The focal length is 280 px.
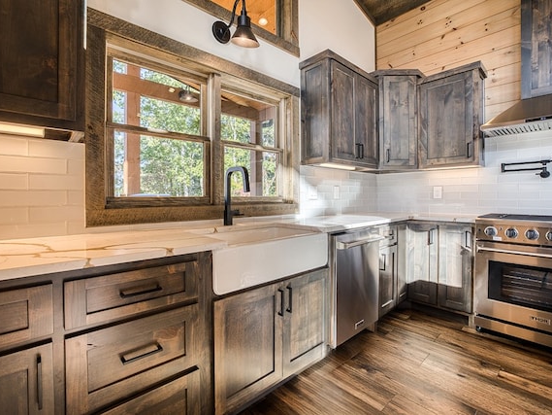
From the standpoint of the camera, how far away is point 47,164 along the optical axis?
1380 mm

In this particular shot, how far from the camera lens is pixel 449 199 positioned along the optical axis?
10.0 feet

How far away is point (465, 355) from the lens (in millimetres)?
2023

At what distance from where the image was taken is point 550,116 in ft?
6.73

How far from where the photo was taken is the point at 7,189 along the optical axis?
129cm

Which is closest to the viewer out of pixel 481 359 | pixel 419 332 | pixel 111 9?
pixel 111 9

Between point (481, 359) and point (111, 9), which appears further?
point (481, 359)

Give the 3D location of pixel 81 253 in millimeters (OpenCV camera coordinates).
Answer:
(-702, 164, 1014)

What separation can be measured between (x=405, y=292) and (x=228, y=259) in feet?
6.90

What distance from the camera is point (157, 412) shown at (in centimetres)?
111

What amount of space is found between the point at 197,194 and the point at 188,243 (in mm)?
850

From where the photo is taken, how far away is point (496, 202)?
2771mm

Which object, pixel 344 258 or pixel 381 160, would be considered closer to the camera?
pixel 344 258

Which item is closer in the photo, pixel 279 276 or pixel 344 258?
pixel 279 276

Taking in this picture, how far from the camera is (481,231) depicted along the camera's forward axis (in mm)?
2304

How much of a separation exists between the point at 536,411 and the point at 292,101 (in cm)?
261

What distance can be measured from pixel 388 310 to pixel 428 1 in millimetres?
3373

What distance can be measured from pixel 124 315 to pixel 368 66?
3.71 m

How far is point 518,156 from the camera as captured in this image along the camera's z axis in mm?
2635

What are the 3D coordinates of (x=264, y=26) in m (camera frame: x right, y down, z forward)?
(-0.11, -1.64, 2.56)

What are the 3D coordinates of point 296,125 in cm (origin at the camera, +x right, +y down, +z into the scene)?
(19, -75, 258)

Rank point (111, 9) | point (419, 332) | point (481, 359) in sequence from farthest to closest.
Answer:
point (419, 332) > point (481, 359) > point (111, 9)

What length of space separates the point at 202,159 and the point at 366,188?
215 centimetres
